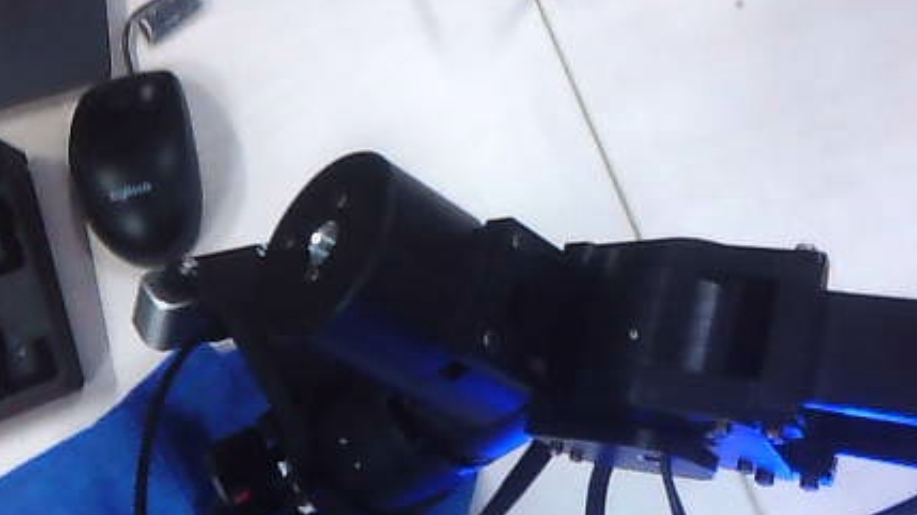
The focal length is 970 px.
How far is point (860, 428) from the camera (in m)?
0.239
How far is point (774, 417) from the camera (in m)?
0.237
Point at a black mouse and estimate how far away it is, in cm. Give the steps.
Pixel: (131, 144)
Opposite edges: (75, 184), (196, 159)
Apparent size = sqrt((196 - 75)**2 + (184 - 159)**2) = 124 px
Physical size ~ 6.0 cm
Distance = focal length * physical size / apparent size = 970 * 6.0 / 124 = 46.9 cm
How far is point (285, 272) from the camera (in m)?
0.286
